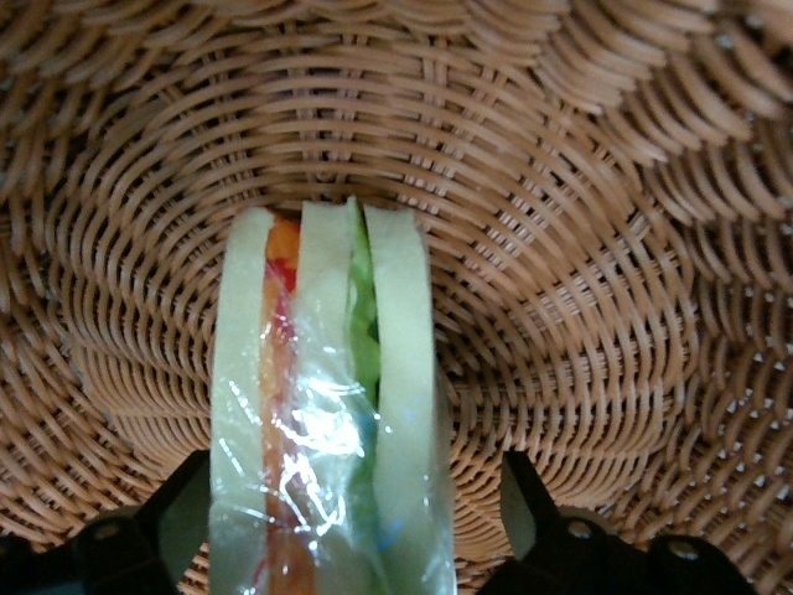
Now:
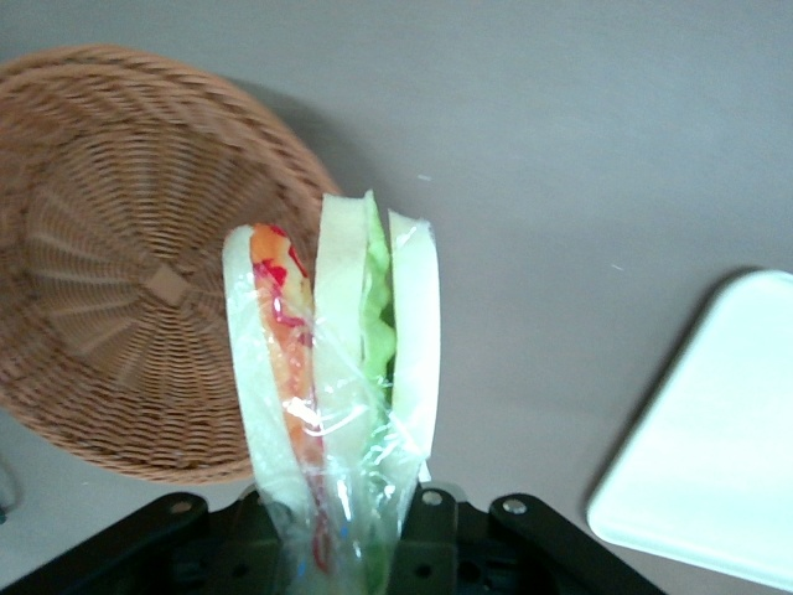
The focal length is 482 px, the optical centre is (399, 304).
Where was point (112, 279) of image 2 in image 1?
hidden
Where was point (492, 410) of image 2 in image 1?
out of view
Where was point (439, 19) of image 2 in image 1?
out of view
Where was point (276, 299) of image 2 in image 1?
moved
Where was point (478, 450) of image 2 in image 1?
out of view
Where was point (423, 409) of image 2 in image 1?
moved
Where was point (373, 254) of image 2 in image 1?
moved
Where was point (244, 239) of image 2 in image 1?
moved
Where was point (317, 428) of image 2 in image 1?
moved
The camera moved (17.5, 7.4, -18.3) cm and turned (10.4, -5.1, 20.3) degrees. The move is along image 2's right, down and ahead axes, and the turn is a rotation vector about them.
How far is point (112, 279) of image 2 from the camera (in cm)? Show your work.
In image 1: hidden, so can't triangulate
Depth ≈ 33.9 cm
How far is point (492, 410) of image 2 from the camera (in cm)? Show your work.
In image 1: out of view, so can't triangulate
Depth ≈ 38.9 cm
